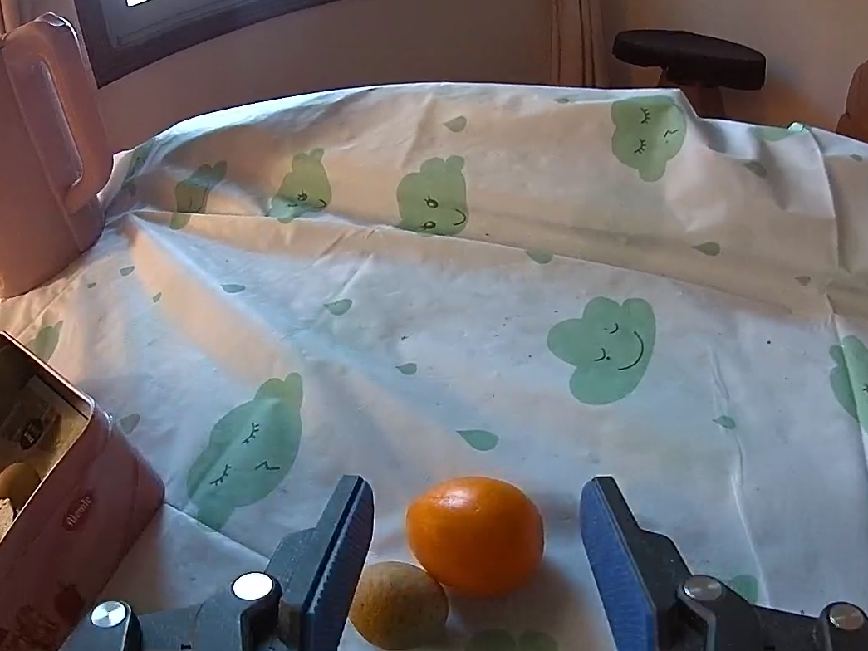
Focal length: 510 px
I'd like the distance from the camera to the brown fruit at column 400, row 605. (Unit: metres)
0.118 m
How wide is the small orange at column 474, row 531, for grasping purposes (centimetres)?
3.7 cm
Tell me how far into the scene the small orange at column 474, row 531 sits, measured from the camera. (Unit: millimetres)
124 mm
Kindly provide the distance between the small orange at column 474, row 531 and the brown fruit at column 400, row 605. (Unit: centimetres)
2.8 cm
